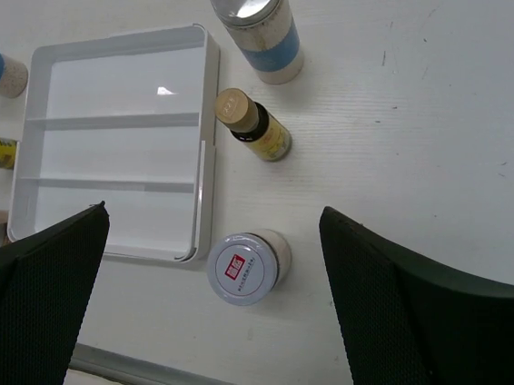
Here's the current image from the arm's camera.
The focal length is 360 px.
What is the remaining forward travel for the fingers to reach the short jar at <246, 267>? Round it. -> 2 inches
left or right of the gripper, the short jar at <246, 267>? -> right
